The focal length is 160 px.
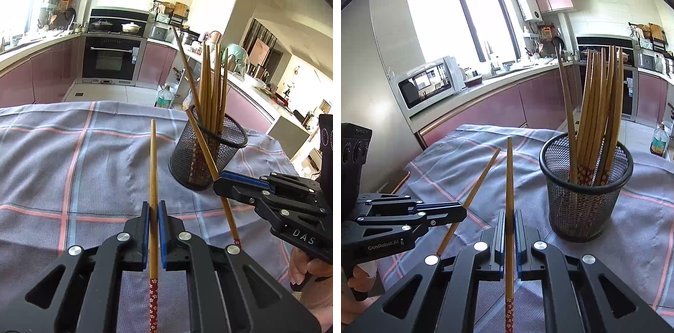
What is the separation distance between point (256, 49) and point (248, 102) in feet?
10.141

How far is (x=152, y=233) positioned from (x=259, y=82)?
1.173m

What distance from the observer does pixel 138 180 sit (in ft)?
0.687

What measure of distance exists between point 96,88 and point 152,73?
837 mm

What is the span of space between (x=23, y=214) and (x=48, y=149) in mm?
106

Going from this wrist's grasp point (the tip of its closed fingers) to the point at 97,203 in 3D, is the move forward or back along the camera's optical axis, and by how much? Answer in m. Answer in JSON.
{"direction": "forward", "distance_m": 0.038}

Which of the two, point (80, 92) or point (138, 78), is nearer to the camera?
point (80, 92)

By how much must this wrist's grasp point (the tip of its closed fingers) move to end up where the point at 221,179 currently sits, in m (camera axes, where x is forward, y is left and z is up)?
(0.005, -0.061, 0.022)

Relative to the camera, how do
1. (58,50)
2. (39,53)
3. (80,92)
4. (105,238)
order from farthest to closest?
(80,92) → (58,50) → (39,53) → (105,238)

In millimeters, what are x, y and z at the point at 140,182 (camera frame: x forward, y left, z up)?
(207, 35, -21)

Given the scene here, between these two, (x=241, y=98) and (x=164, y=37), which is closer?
(x=241, y=98)

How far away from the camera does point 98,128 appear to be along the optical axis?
9.65 inches

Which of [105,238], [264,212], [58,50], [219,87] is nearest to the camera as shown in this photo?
[264,212]

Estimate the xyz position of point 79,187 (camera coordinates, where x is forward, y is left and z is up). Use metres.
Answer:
(0.171, 0.106, -0.026)

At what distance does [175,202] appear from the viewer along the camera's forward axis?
0.206 m

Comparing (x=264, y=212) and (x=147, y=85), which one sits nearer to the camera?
(x=264, y=212)

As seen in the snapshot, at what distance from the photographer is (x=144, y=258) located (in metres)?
0.070

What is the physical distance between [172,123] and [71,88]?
206.5cm

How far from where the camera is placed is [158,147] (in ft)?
0.862

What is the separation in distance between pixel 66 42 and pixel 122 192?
170.6cm

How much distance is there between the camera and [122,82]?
6.592 ft

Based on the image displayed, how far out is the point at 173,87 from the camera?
174.7 centimetres

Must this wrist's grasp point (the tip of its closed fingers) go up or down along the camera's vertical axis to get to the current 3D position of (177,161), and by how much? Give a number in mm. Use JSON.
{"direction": "up", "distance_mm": 41}

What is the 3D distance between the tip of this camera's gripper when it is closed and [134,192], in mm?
71

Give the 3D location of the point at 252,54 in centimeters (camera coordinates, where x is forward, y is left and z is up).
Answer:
(238.8, -193.9, 240.4)

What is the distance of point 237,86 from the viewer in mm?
807

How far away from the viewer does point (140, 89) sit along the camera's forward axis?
6.930 feet
